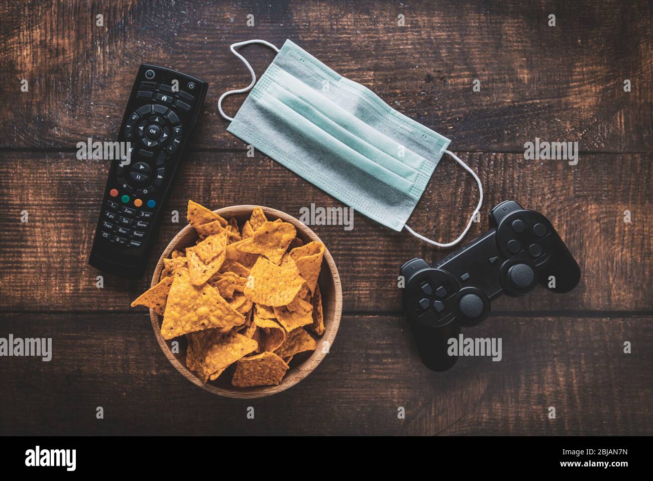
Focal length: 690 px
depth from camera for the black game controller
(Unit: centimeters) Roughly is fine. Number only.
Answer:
61
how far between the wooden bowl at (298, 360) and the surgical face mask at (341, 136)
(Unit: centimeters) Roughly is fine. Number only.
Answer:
20
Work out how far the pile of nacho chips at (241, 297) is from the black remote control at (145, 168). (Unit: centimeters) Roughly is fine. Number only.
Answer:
14
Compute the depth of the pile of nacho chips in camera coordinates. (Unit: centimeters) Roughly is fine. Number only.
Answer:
57
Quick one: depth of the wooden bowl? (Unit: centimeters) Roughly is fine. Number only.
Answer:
60
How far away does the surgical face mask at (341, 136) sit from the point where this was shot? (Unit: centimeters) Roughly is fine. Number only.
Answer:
63
